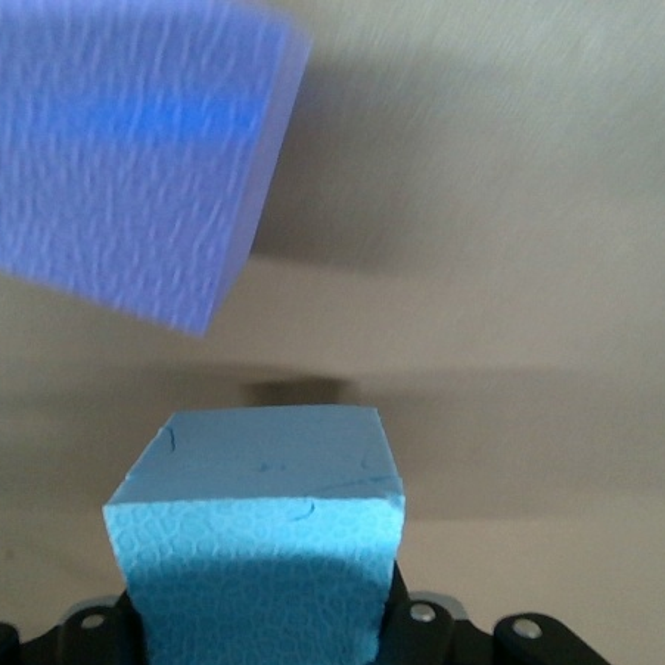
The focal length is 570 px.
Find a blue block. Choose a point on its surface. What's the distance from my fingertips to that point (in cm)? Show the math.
Where the fingertips would meet: pixel (274, 563), depth: about 16.4 cm
Blue block: pixel (254, 522), depth: about 10.8 cm
Forward = object depth - fingertip depth = 10.8 - 16.4 = -5.6 cm
Right of the fingertips: about 0.0 cm
Down from the fingertips: about -2.8 cm
Straight-line distance = sqrt(forward^2 + right^2 + down^2) = sqrt((-5.6)^2 + 0.0^2 + (-2.8)^2) = 6.3 cm
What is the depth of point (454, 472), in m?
0.22
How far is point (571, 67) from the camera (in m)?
0.15
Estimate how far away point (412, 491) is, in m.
0.22
